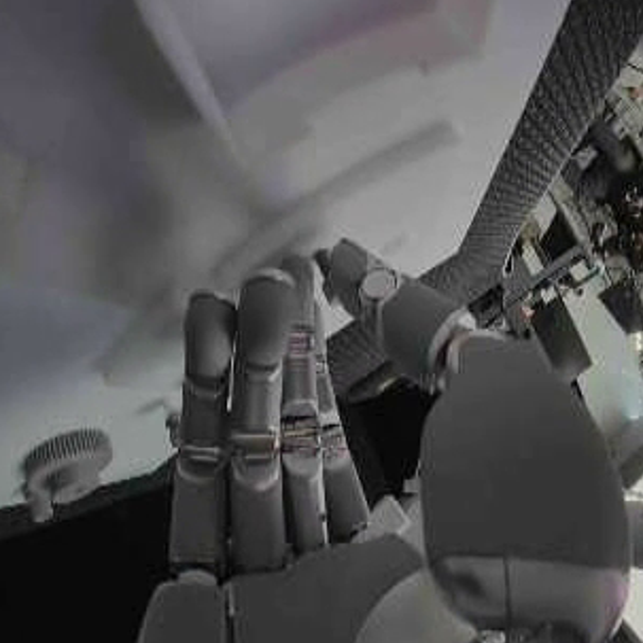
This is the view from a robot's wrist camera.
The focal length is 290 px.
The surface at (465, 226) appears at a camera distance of 21 cm.
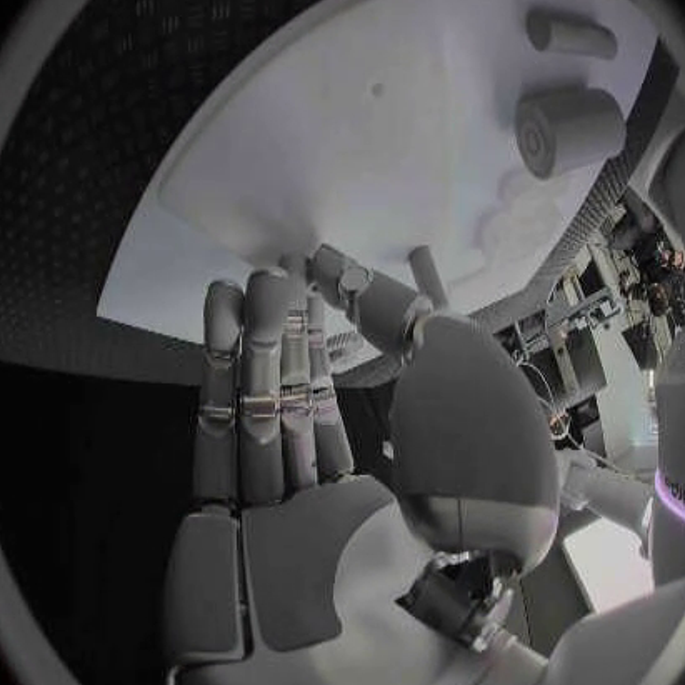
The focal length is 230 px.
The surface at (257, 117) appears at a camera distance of 6 cm.
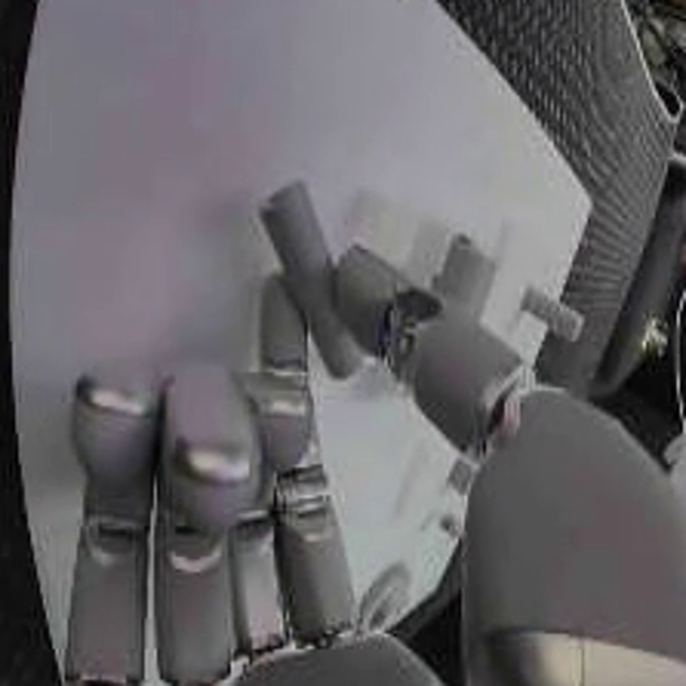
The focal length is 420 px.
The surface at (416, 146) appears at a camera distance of 16 cm.
